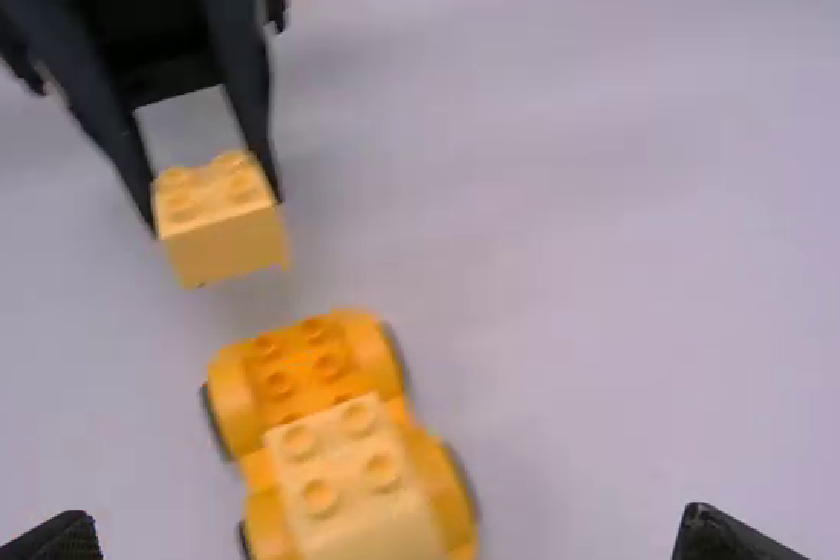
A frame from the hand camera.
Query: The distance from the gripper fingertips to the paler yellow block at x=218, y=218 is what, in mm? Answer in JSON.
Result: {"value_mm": 99}
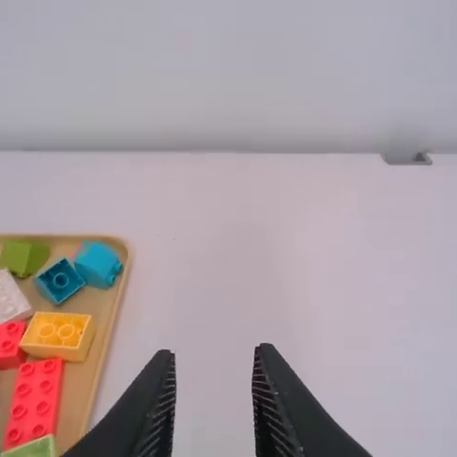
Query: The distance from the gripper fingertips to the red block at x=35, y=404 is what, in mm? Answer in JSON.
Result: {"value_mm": 230}
